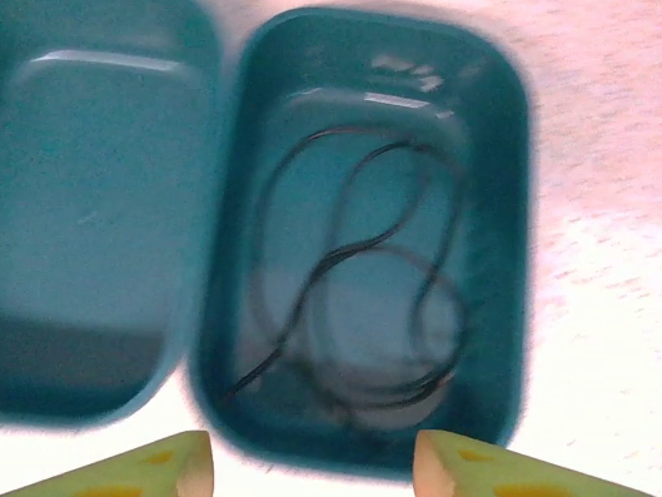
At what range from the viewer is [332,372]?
0.944 ft

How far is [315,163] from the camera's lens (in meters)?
0.32

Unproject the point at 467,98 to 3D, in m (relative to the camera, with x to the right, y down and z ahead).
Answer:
(0.084, -0.093, 0.314)

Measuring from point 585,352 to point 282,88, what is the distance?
253 millimetres

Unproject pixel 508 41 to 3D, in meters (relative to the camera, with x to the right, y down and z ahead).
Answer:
(0.127, -0.148, 0.364)

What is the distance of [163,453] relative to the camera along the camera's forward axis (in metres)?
0.08

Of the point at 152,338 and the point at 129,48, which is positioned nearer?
the point at 152,338

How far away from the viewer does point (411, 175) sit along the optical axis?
0.32m

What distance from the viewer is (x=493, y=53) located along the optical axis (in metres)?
0.28

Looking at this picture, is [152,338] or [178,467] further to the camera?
[152,338]

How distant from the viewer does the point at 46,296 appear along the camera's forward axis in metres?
0.28

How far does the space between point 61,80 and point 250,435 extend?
0.26 meters

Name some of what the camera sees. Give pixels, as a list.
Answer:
- black cable (337, 257)

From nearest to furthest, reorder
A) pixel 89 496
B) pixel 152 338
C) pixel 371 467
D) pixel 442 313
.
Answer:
pixel 89 496 → pixel 371 467 → pixel 152 338 → pixel 442 313

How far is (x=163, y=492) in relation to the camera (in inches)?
2.57

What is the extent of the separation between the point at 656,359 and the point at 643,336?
0.63 inches

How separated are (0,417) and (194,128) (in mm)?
198

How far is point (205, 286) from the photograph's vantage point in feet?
0.79
